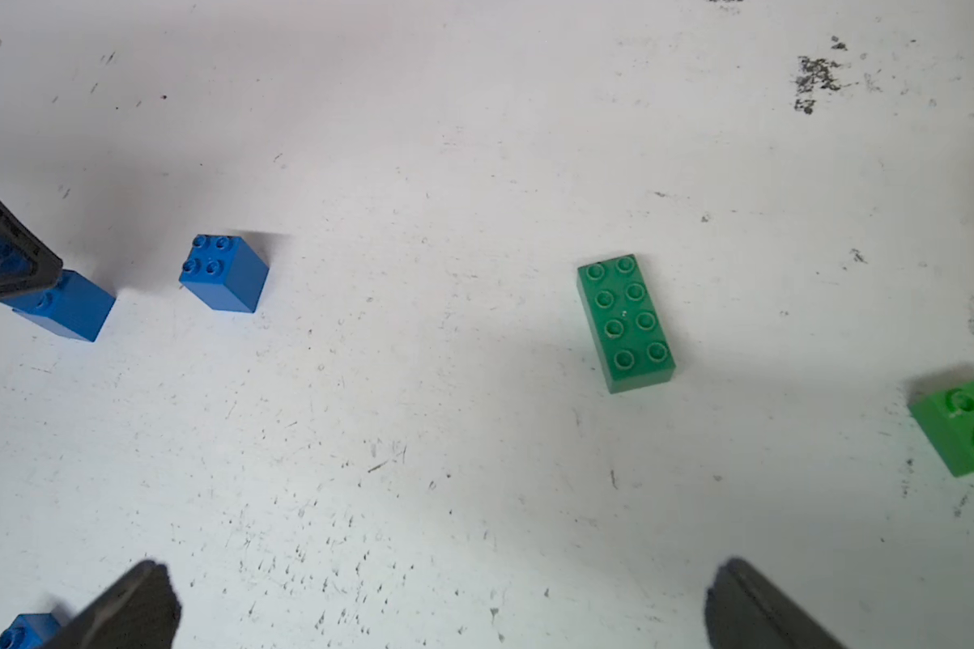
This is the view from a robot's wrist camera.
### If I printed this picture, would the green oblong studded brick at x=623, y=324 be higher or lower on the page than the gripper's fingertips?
higher

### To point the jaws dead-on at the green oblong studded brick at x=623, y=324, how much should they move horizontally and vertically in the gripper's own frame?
right: 9.2 cm / down: 5.8 cm

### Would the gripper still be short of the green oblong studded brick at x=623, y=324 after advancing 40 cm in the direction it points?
nope

